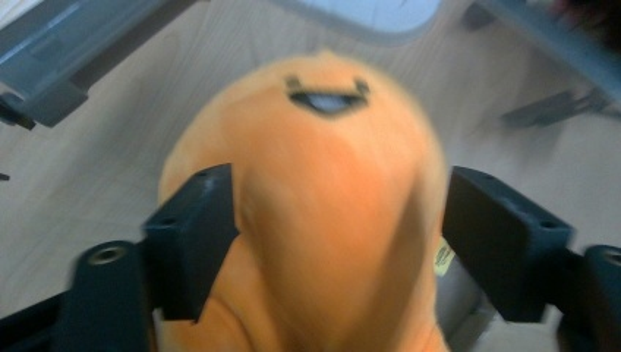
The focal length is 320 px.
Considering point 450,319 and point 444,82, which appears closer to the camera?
point 450,319

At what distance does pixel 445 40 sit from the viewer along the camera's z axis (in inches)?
9.40

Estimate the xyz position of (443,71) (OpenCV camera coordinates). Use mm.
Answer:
(97, -77, 233)

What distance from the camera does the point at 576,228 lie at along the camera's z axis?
0.210m

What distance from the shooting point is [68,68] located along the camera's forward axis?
0.330 feet

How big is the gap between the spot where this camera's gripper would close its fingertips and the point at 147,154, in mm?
157

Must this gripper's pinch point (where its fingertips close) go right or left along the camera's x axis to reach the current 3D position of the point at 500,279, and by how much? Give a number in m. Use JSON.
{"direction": "right", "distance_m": 0.035}

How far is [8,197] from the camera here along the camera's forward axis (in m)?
0.204

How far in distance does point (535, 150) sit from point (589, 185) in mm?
42

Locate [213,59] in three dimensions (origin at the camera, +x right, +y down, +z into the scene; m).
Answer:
(-0.071, -0.085, 0.230)

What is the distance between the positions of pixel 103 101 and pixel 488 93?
27.5cm

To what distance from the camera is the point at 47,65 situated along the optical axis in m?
0.097

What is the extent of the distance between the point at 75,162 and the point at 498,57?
31.0 centimetres

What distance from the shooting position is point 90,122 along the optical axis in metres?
0.217

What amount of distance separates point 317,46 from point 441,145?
0.115m

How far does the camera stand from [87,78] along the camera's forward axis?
0.352 ft

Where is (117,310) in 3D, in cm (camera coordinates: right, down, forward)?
(-3.1, 2.1, 5.0)

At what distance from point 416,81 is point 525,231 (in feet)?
0.607

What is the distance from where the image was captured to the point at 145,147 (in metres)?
0.214

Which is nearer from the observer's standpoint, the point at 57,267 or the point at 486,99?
the point at 57,267

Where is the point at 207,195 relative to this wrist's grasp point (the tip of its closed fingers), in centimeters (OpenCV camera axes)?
(-3.5, -0.3, -3.6)

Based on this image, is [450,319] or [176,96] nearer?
[450,319]

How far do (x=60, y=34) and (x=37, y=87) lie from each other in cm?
1.8

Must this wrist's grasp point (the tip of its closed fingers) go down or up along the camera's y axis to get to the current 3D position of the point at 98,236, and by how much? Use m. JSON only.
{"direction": "down", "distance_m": 0.031}

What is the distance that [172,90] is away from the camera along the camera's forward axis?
224 mm
